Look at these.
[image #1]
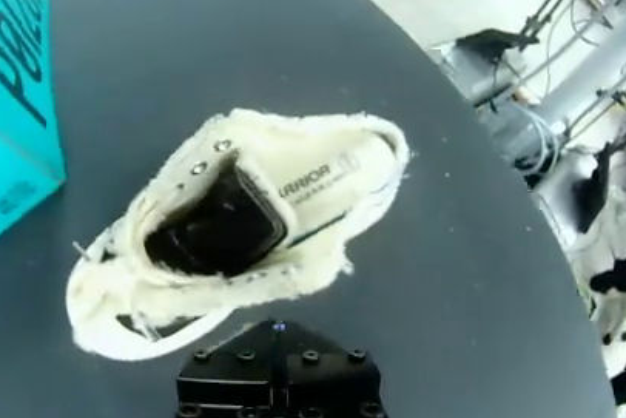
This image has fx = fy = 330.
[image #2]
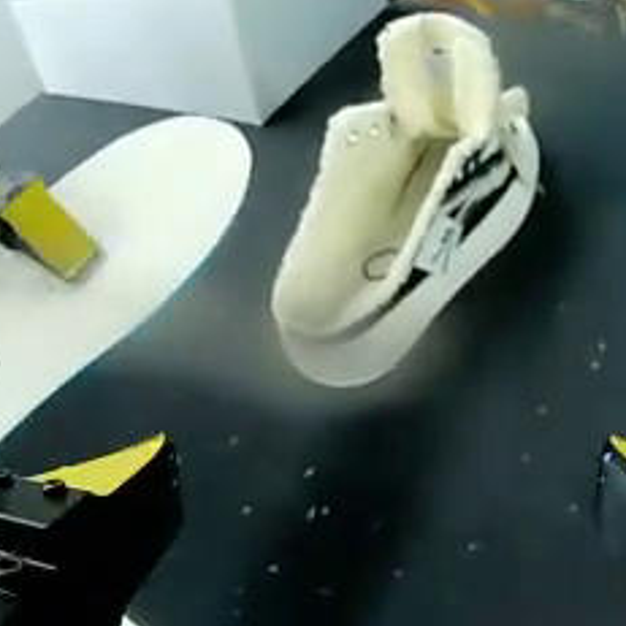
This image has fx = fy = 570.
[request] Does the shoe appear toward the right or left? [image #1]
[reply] Left.
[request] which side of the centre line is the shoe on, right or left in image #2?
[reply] Right.
